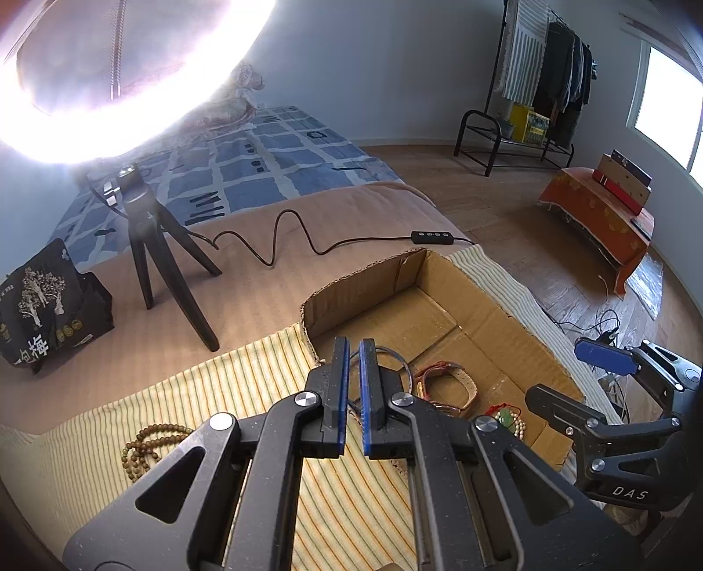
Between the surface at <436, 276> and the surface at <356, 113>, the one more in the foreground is the surface at <436, 276>.
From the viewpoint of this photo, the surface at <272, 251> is 38 cm away.
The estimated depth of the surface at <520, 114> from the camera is 143 cm.
